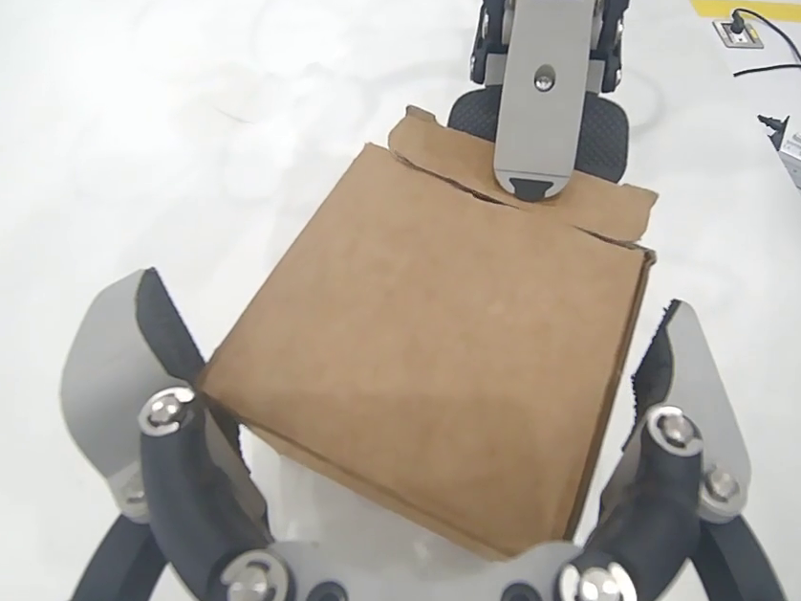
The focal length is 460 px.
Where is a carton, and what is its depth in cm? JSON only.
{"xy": [429, 332], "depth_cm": 11.0}
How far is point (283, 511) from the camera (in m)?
0.15
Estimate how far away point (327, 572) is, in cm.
6.1
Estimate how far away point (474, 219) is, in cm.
12.6
